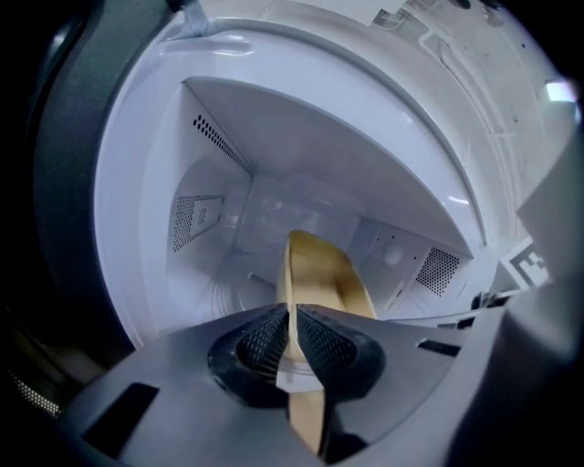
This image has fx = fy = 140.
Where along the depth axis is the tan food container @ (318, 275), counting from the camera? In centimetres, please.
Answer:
20.4 centimetres.
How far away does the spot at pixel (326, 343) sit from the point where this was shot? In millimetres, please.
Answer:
68 millimetres.
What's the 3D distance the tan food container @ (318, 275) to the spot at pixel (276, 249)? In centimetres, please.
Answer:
15.6 centimetres.
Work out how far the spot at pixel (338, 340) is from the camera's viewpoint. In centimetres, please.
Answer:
6.0 centimetres.
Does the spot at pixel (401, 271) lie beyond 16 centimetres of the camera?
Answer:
Yes.
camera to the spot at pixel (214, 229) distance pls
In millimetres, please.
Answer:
219 millimetres.
